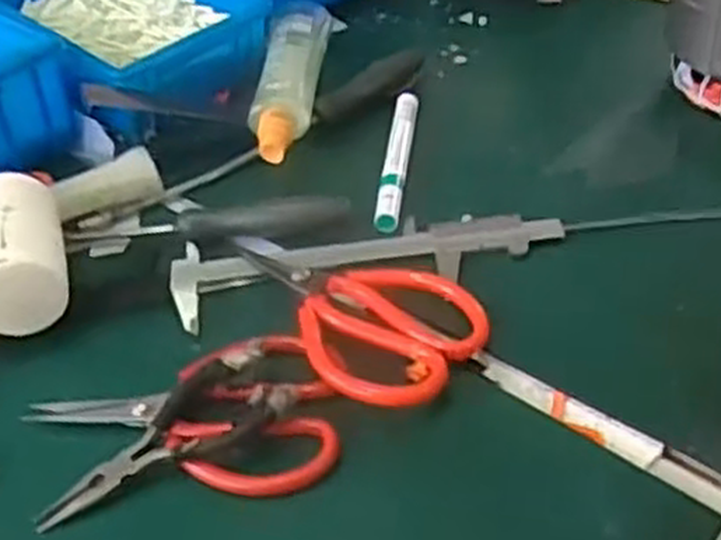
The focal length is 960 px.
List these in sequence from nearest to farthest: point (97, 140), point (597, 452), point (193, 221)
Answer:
point (597, 452)
point (193, 221)
point (97, 140)

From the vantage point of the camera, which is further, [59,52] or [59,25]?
[59,25]

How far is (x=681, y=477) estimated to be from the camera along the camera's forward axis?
1.437 feet

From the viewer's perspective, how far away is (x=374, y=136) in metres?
0.644

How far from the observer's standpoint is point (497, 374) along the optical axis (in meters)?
0.488

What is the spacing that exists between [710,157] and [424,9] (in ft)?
1.000

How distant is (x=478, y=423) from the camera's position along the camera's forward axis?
47.7 cm

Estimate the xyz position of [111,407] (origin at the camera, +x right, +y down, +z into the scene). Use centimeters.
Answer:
(-12.7, 7.1, 49.6)

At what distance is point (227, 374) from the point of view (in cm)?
48.5

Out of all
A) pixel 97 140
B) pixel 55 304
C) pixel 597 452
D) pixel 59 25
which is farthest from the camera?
pixel 59 25

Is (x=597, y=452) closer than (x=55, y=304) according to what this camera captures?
Yes

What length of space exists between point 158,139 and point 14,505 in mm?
304

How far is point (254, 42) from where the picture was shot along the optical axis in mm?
717

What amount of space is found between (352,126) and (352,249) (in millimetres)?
123

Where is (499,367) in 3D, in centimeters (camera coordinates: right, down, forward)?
(7.2, 5.0, 49.3)

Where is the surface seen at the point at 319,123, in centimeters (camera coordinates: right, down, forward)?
(-2.8, -10.0, 65.8)

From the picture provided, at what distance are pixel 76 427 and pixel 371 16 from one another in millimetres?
461

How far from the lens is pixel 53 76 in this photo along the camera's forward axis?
25.31 inches

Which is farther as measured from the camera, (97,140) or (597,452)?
(97,140)

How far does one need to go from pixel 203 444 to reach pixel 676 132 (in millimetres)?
376

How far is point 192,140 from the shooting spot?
27.69 inches

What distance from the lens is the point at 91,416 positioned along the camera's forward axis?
0.494 m

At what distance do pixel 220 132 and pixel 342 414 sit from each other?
0.306 metres
